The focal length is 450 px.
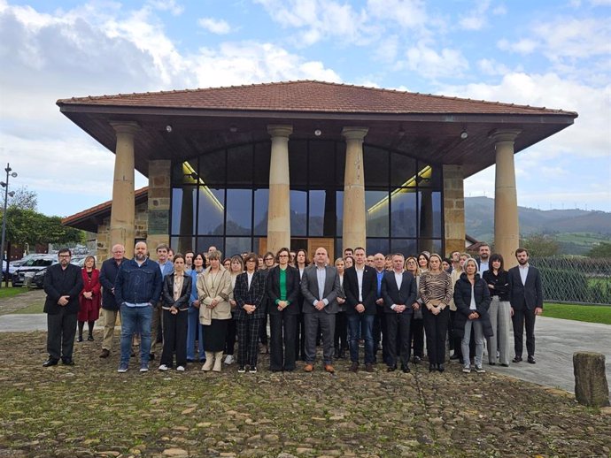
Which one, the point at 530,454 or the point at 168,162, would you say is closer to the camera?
the point at 530,454

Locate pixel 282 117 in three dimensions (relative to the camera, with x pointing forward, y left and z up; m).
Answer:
(10.95, 0.55, 2.71)

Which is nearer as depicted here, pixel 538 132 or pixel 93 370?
pixel 93 370

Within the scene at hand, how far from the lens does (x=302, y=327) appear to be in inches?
299

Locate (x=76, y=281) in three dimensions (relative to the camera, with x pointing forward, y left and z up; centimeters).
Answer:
(724, 366, -84)

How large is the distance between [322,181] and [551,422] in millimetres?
11381

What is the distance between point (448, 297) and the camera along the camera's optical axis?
6.88 metres

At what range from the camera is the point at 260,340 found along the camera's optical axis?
8.84 m

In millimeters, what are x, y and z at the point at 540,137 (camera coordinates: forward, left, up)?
(12195, -6328, 2467)

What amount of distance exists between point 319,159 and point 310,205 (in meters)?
1.58

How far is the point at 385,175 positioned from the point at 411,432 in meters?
12.0

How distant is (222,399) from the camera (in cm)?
533

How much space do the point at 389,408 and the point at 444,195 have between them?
11.6 metres

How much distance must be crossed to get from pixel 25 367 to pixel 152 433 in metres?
3.92

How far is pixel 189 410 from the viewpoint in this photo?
4.90m

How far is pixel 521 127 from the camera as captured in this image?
11.4 metres

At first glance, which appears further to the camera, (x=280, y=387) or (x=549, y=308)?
(x=549, y=308)

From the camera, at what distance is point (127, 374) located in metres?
6.54

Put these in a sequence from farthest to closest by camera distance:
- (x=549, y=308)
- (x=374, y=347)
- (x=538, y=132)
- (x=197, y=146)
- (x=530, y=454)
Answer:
1. (x=549, y=308)
2. (x=197, y=146)
3. (x=538, y=132)
4. (x=374, y=347)
5. (x=530, y=454)

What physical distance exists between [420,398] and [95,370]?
4716 mm

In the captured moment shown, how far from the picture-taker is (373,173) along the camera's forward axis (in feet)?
51.0

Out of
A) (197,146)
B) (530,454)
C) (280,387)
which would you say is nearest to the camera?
(530,454)

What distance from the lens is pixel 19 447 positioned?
3902mm
